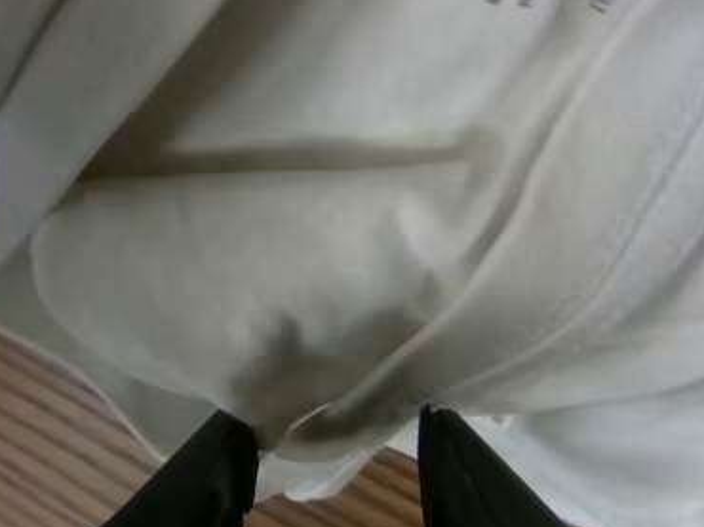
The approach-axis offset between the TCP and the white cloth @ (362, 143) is 9 millimetres.
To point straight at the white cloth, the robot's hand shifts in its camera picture up.
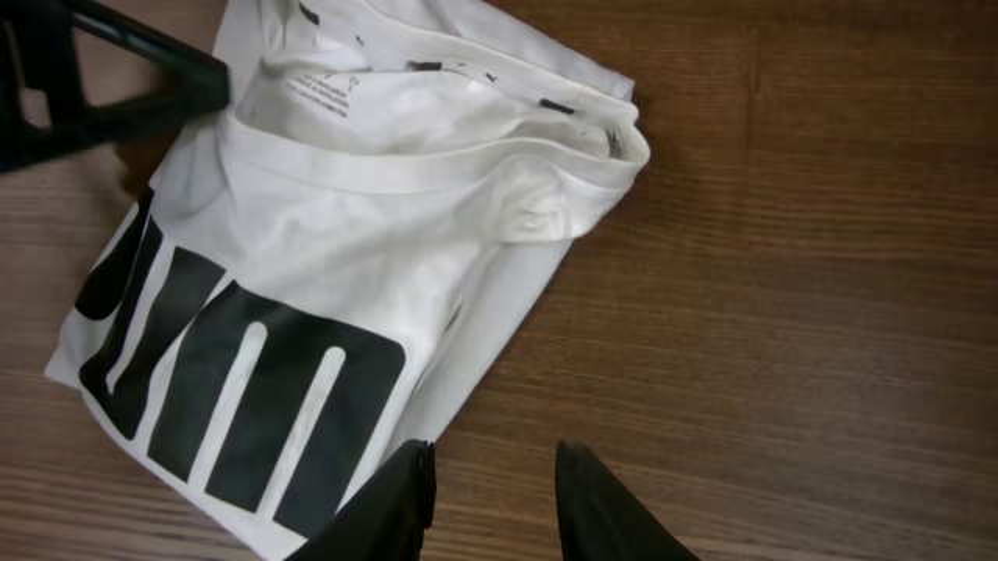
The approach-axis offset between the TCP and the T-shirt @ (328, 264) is 118 millimetres.
